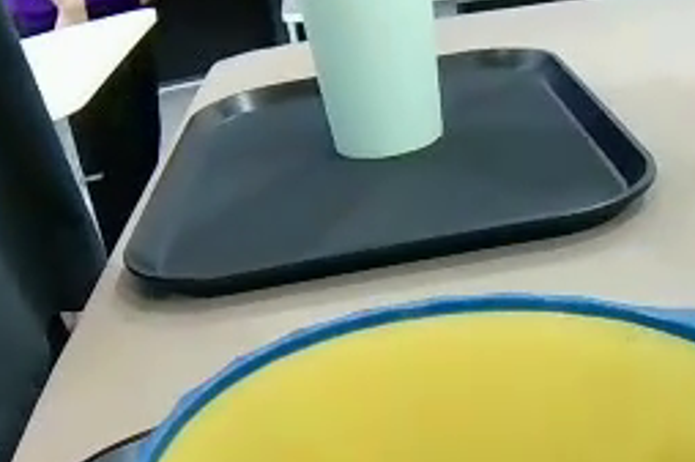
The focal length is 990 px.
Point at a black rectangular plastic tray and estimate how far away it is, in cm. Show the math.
Location: (255, 209)
Edge pixels: (146, 208), (620, 124)
Span in pixels = √((620 − 146)² + (208 − 124)²) = 481 px
Actual span ≈ 26.5 cm
Distance from the camera = focal length × actual span ÷ span in pixels = 990 × 26.5 ÷ 481 = 54.5 cm
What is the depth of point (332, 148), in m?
0.590
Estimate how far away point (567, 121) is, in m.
0.581
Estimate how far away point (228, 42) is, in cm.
412.4
